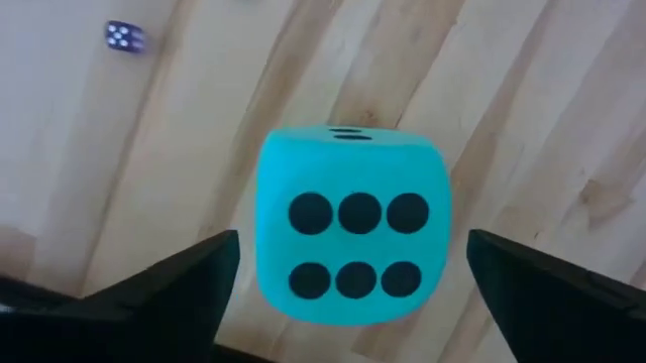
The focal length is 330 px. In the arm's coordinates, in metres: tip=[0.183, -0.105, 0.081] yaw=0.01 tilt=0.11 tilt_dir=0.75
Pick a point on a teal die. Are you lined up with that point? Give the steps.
Teal die: at (350, 227)
Where the gripper would land: (348, 221)
Error right in the image ≈ 0.001 m
Error up in the image ≈ -0.002 m
Image right, in the arm's axes = (cos(yaw), sin(yaw)) = (cos(0.01), sin(0.01)) = (1.000, 0.010)
Image up, in the arm's axes = (-sin(yaw), cos(yaw)) = (-0.010, 1.000)
Move = error right · image right + error up · image up = 0.001 · (1.000, 0.010) + (-0.002) · (-0.010, 1.000) = (0.001, -0.002) m
Target = tip + move = (0.183, -0.105) + (0.001, -0.002) = (0.184, -0.107) m
Distance to move = √(0.001² + (-0.002)²) = 0.002 m
Lined up (within 0.02 m)? 0.002 < 0.02, so yes
